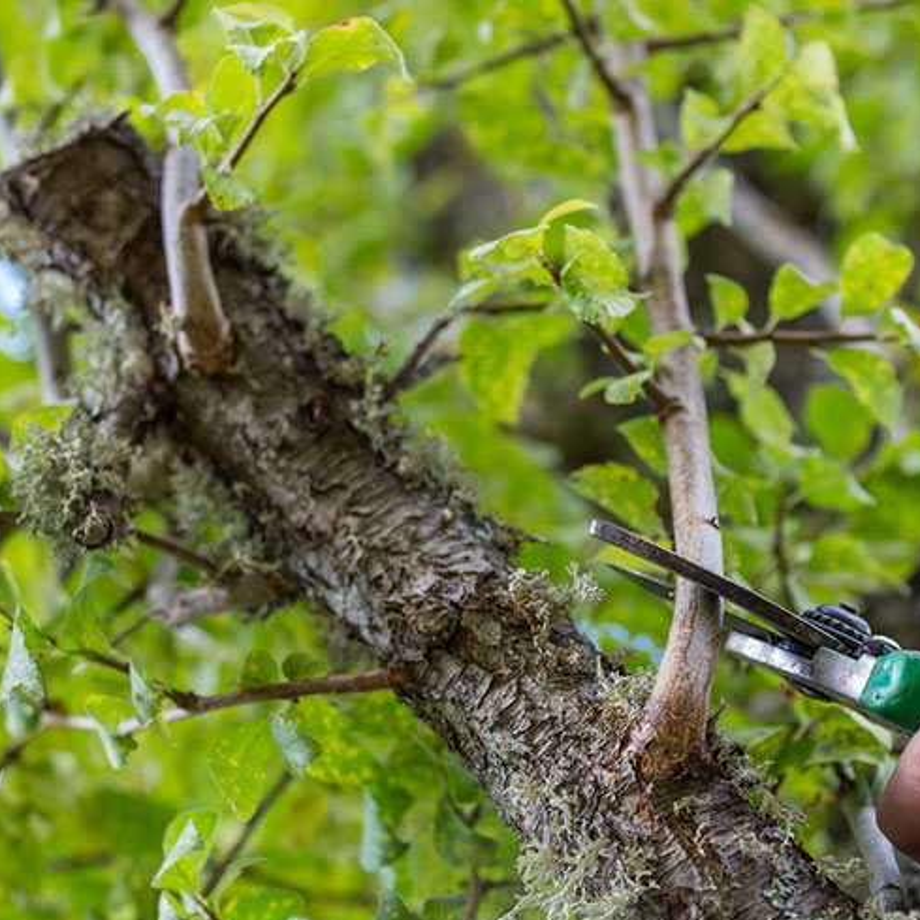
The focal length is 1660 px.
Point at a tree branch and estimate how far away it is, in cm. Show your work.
Location: (683, 446)
Edges: (633, 46), (678, 774)
Apparent size = sqrt((678 - 633)^2 + (774 - 46)^2) = 729 px
True size: about 19.4 cm
Distance from the camera = focal length * true size / apparent size = 1660 * 19.4 / 729 = 44.2 cm
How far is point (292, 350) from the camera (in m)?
0.485
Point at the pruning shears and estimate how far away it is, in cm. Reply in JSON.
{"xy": [907, 691], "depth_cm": 40.5}
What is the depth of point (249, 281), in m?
0.496
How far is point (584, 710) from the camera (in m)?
0.409
